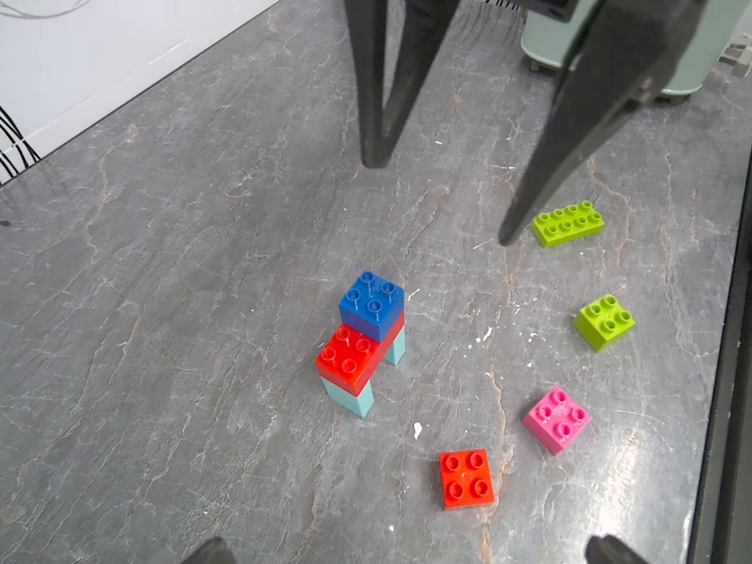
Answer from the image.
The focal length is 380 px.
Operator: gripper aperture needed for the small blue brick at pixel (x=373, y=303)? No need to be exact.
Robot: 4 cm.
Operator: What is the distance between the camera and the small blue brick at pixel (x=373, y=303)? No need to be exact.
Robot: 24 cm.
